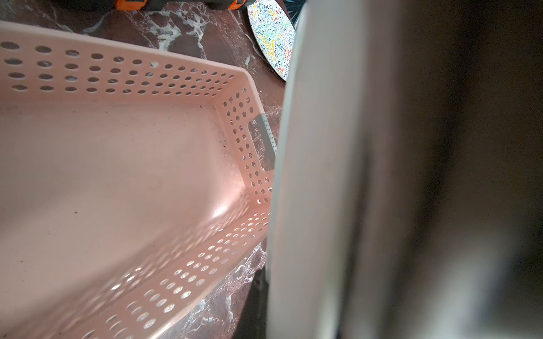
Kindly provide the distance between pixel x=231, y=119 and the pink basket seen at x=117, y=176. In inches, please. Answer: I'd say 6.7 inches.
Kindly provide the distance between pixel x=173, y=160 and pixel x=147, y=130. In inches, please. Answer: I'd say 1.8 inches.
Kindly provide the distance between pixel x=195, y=36 and pixel x=206, y=269. In inches, please. Answer: I'd say 13.7 inches.
Kindly provide the distance between pixel x=88, y=258 and pixel x=130, y=138. In inches, please. Answer: I'd say 4.7 inches.
is the pink basket seen at x=117, y=176 behind pixel x=195, y=36 depth-wise Answer: No
